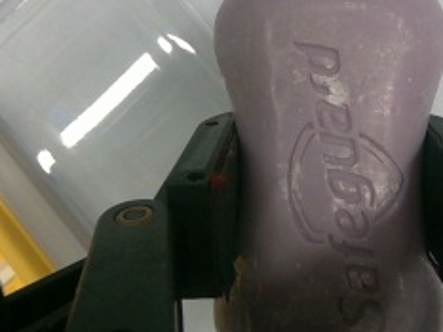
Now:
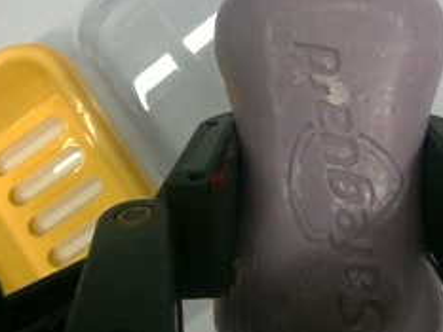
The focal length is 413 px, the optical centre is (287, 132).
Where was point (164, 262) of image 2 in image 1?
on the gripper
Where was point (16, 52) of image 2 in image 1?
out of view
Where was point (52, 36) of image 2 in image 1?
out of view
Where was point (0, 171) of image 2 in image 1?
out of view
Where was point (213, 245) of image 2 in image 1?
on the gripper
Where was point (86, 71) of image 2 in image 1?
out of view
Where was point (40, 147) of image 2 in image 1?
out of view
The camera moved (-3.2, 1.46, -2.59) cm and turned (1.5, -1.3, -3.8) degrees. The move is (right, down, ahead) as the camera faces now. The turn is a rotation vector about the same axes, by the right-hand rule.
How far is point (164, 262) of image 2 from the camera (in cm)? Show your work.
In image 1: it moves with the camera, so can't triangulate
Depth ≈ 5.9 cm
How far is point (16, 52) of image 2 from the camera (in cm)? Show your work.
In image 1: out of view, so can't triangulate
Depth ≈ 16.8 cm
